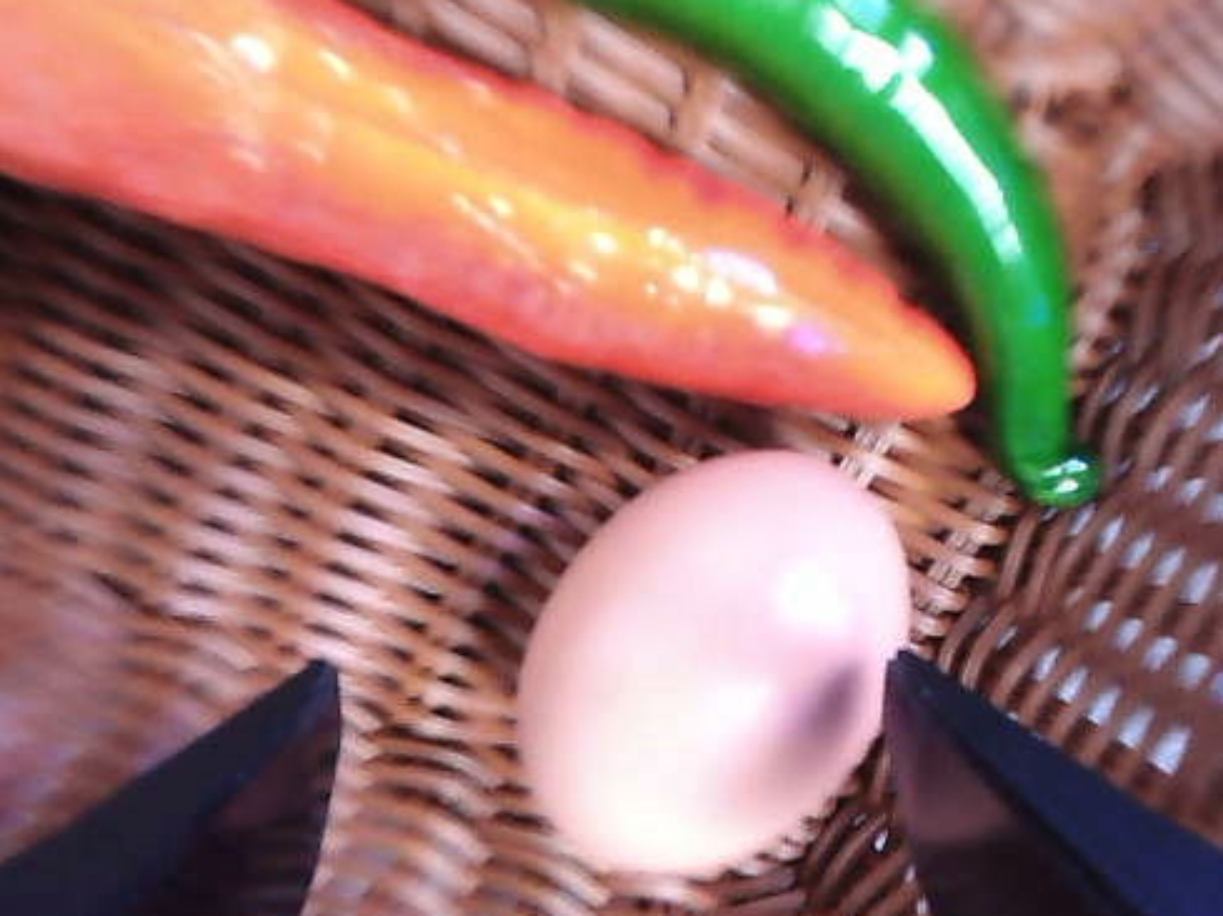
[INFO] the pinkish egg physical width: 4.5 centimeters
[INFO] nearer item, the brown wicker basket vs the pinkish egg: the pinkish egg
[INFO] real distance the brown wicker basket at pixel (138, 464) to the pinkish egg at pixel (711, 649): 9.4 centimeters
